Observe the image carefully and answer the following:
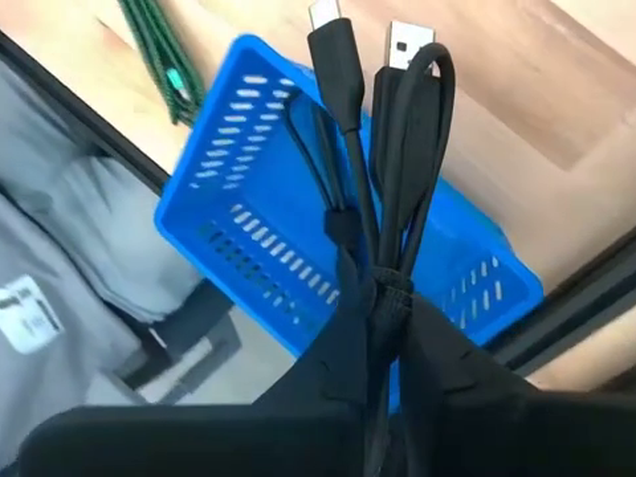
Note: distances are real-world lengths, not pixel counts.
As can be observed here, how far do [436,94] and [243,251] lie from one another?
163 millimetres

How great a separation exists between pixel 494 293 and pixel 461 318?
0.86 inches

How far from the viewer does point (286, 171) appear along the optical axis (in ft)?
0.810

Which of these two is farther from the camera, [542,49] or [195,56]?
[195,56]

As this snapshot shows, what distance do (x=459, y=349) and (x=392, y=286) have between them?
0.022m

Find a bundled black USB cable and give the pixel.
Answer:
(395, 172)

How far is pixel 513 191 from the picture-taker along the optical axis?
198 millimetres

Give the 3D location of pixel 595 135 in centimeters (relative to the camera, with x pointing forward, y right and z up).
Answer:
(17.4, 11.6, 4.3)

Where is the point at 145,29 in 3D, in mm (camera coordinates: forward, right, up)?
(237, -94, 114)

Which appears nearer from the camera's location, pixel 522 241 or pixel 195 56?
pixel 522 241

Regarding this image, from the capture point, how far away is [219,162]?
0.222 metres

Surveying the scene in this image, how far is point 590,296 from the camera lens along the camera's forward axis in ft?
0.611

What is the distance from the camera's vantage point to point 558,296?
0.659ft

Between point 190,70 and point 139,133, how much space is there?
0.226 ft

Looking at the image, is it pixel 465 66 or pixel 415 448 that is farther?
pixel 465 66

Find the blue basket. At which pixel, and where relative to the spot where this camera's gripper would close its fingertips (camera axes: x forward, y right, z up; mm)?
(245,187), offset (152, -58, 50)

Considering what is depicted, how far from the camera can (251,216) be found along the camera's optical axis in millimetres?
262

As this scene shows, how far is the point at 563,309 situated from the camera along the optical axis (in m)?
0.194

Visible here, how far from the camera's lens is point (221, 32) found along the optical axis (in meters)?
0.230
